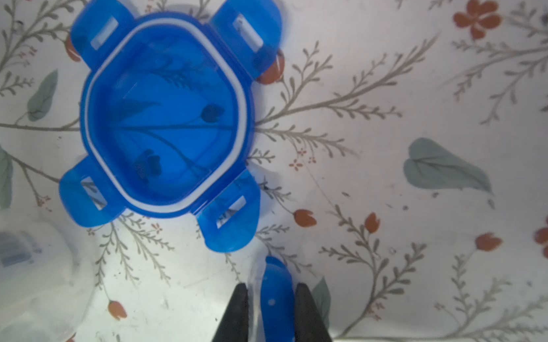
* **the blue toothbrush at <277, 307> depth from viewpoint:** 90 millimeters
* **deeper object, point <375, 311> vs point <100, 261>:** point <100, 261>
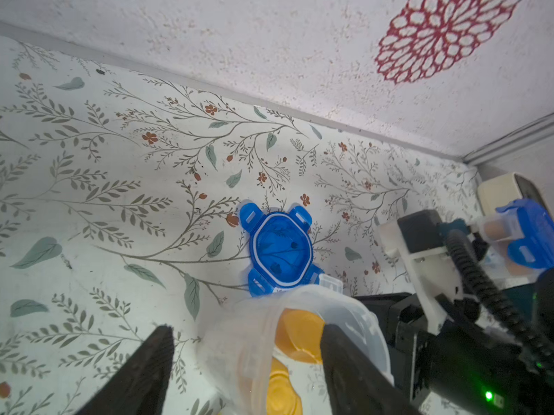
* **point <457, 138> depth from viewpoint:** 604 millimeters
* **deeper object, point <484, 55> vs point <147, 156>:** point <484, 55>
